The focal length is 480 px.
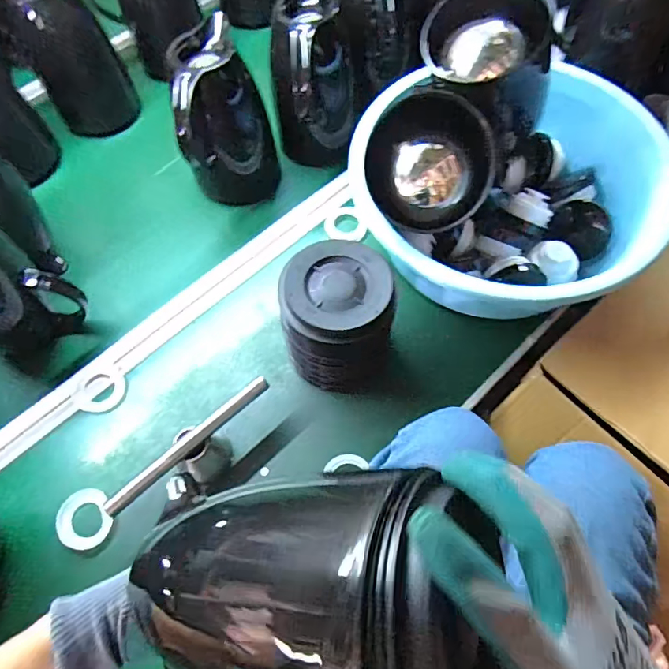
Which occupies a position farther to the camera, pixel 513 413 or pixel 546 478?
pixel 513 413

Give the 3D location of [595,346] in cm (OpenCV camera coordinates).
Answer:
(31.3, 1.5, 56.9)

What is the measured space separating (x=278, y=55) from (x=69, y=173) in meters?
0.385

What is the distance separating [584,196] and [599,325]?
0.619 ft

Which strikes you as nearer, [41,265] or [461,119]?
[461,119]

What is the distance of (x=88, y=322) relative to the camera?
2.182 feet

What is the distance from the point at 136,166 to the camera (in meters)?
0.804

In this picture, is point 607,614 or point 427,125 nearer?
point 607,614

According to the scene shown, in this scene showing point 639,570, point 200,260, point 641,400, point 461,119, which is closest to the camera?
point 639,570

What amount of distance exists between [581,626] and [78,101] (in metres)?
0.904

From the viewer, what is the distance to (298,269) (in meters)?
0.500

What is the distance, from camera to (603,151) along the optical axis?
0.639 meters

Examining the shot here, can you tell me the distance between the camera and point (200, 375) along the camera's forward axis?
601mm

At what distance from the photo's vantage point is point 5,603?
51.1 centimetres

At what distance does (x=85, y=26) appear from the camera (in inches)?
28.74

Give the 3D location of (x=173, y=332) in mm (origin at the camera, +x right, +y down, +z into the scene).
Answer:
(-211, -2, 641)

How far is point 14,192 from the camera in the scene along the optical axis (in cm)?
61.0

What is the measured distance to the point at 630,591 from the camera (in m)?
0.369

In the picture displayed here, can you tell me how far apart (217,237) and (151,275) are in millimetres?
119

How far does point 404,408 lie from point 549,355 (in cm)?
18.4

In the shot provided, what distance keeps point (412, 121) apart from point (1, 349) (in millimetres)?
559

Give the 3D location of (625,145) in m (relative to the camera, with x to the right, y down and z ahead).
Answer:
(0.371, -0.241, 0.609)

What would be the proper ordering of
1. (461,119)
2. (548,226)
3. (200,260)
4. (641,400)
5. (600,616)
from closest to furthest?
(600,616) → (461,119) → (641,400) → (548,226) → (200,260)
